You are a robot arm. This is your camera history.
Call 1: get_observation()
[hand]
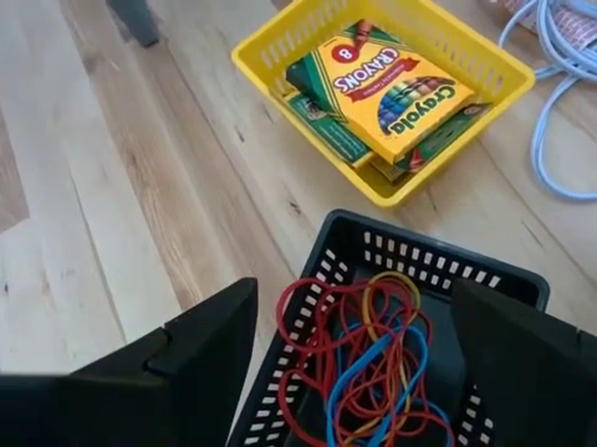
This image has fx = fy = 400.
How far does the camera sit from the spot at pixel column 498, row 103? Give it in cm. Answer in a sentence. The picture puts the spot at pixel column 498, row 103 at a depth of 23.6 centimetres.
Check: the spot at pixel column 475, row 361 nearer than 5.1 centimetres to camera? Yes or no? no
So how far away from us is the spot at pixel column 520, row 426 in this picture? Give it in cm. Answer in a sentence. In camera coordinates, the spot at pixel column 520, row 426 has a depth of 7.4 centimetres.
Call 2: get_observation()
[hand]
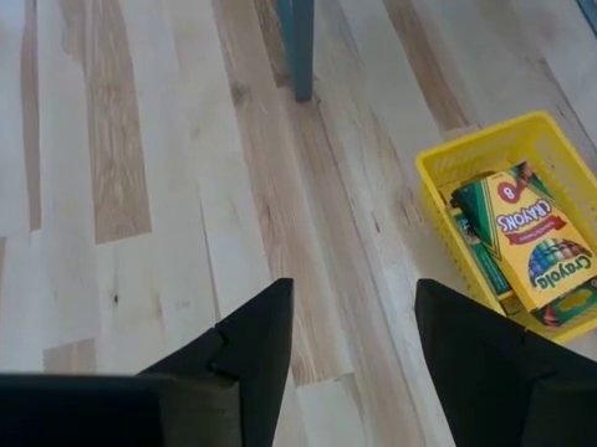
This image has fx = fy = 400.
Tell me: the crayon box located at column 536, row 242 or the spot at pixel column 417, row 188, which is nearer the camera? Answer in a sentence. Of the crayon box located at column 536, row 242 and the spot at pixel column 417, row 188, the camera is closer to the crayon box located at column 536, row 242.
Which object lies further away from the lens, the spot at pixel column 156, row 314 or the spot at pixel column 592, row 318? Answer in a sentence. Between the spot at pixel column 156, row 314 and the spot at pixel column 592, row 318, the greater distance from the camera belongs to the spot at pixel column 156, row 314.
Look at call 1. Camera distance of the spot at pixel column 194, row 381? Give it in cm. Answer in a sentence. Seen from the camera, the spot at pixel column 194, row 381 lies at a depth of 6.7 centimetres.
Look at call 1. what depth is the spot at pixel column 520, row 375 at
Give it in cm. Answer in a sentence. Measured from the camera, the spot at pixel column 520, row 375 is 7.3 centimetres away.
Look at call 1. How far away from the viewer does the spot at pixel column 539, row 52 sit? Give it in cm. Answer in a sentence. The distance from the camera to the spot at pixel column 539, row 52 comes out to 27.8 centimetres.
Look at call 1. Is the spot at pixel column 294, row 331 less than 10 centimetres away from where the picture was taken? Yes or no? no
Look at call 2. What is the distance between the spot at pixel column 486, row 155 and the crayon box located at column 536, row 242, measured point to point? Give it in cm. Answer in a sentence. The crayon box located at column 536, row 242 lies at a distance from the spot at pixel column 486, row 155 of about 8.0 centimetres.
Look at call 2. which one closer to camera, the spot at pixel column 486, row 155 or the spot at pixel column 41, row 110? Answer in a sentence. Of the spot at pixel column 41, row 110 and the spot at pixel column 486, row 155, the one nearer the lens is the spot at pixel column 486, row 155.
